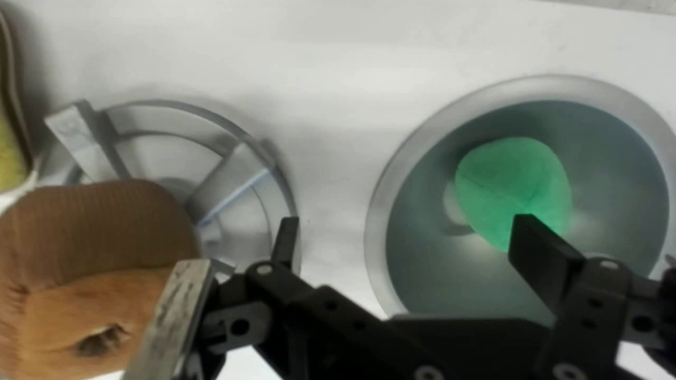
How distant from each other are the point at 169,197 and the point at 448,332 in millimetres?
133

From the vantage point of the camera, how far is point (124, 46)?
0.192 metres

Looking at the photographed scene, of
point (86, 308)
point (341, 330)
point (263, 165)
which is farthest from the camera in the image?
point (263, 165)

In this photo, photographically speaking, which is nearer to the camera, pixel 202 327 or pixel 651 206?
pixel 202 327

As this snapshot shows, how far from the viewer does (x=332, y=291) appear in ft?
0.321

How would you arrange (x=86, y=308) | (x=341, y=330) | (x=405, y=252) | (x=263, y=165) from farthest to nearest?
(x=405, y=252), (x=263, y=165), (x=86, y=308), (x=341, y=330)

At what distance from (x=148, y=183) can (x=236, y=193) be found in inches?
1.51

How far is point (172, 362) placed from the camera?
81 mm

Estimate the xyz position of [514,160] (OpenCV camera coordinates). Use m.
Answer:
(0.083, -0.015, 0.185)

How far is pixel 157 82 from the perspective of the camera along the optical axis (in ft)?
0.641

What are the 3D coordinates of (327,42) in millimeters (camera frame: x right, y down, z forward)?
(-6, -73, 189)

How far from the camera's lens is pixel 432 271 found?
22.5 cm

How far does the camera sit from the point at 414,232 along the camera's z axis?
0.717 feet

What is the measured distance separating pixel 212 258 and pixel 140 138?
0.072 m

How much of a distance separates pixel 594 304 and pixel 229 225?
16.6 centimetres

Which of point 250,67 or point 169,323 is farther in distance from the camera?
point 250,67

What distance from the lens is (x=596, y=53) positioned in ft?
0.627

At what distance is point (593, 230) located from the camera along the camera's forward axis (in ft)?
0.715

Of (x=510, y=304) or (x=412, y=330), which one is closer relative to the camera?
(x=412, y=330)

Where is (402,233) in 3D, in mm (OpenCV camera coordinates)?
(35, 23, 215)

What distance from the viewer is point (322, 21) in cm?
18.6

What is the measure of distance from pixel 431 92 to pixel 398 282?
104mm

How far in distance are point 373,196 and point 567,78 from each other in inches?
4.42
